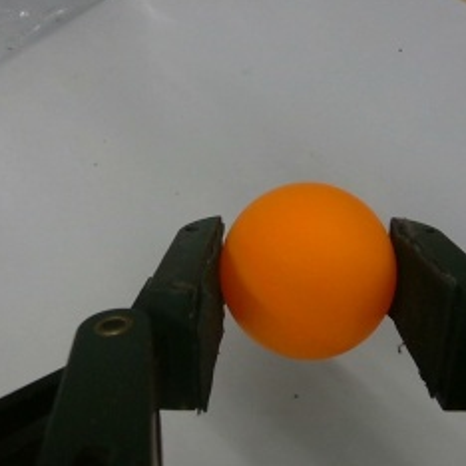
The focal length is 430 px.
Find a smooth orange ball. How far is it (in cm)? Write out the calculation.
Pixel: (307, 253)
Edges: (222, 270), (395, 270)
Apparent span = 395 - 222 = 173 px
Physical span ≈ 3.5 cm
Distance = focal length * physical span / apparent span = 430 * 3.5 / 173 = 8.7 cm
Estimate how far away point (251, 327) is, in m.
0.085
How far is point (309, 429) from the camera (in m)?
0.138
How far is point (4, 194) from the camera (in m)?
0.170
